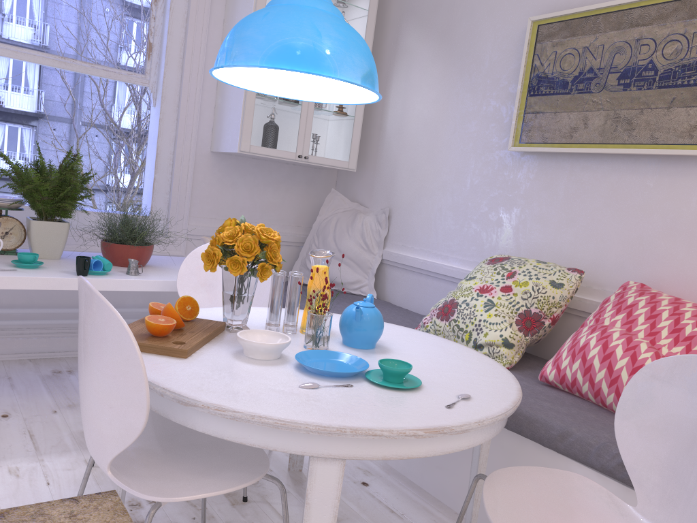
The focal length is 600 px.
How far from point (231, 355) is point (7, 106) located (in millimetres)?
5543

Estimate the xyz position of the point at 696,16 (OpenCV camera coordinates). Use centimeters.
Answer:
(129, -91, 224)

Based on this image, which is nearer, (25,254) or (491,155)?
(25,254)

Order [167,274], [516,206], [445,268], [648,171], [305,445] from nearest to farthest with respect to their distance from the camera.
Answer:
[305,445]
[648,171]
[167,274]
[516,206]
[445,268]

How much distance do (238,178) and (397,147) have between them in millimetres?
1012

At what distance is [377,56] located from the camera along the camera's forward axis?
3.91 m

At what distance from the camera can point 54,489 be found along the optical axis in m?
1.99

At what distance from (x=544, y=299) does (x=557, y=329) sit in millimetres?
349

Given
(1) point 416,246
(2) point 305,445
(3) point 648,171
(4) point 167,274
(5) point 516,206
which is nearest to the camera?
(2) point 305,445

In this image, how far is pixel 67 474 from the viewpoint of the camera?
2.09m

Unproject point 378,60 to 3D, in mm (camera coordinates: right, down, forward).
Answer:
(196, -1295, 3899)

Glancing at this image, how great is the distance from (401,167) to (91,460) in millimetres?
2580

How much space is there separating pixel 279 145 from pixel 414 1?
1209 millimetres

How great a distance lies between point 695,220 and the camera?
2.27 m

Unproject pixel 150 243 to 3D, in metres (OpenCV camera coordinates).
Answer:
(-0.95, -0.09, 2.88)

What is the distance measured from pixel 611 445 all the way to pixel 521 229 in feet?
4.53

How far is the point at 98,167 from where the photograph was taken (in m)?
6.46

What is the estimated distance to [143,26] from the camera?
3476 mm

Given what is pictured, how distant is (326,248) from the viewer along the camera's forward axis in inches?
152

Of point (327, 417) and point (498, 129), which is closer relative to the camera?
point (327, 417)

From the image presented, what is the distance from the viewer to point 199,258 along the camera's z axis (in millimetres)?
2486

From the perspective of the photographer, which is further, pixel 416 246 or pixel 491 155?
pixel 416 246

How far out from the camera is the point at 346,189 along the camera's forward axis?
4.13 metres
